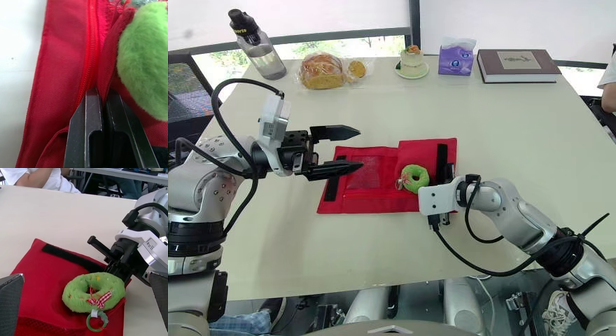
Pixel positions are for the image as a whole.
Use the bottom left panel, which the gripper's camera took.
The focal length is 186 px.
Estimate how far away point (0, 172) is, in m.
1.09
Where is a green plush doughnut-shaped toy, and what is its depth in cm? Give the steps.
Pixel: (81, 294)
Endpoints: (62, 297), (124, 287)
Span in pixels = √((124 - 62)² + (297 - 287)²) = 63 px
Actual span ≈ 7.2 cm
Distance = focal length · actual span / span in pixels = 186 · 7.2 / 63 = 21.3 cm
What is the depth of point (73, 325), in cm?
20.8
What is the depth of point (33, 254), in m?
0.27
